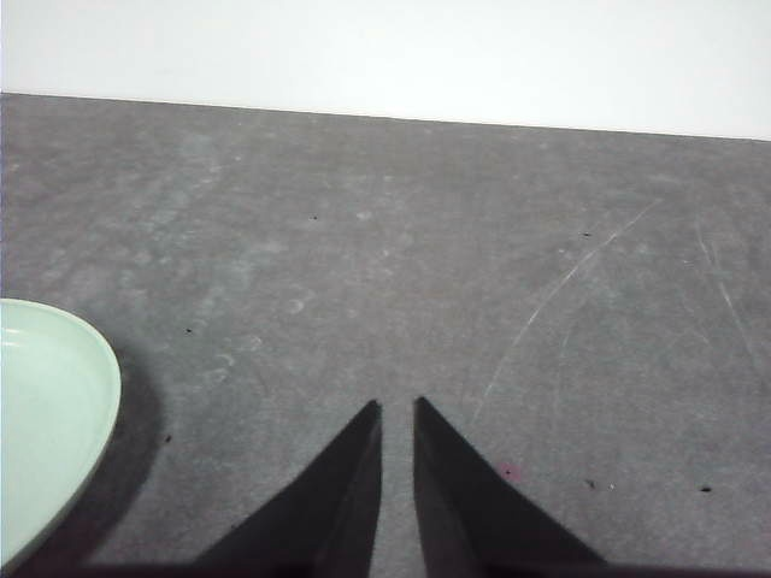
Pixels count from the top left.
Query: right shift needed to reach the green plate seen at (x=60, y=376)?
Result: No
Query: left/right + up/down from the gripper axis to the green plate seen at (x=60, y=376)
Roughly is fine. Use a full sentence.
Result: The gripper should go 17 centimeters to the left and 7 centimeters down.
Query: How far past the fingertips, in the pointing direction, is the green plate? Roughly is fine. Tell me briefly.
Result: Around 14 centimeters to go.
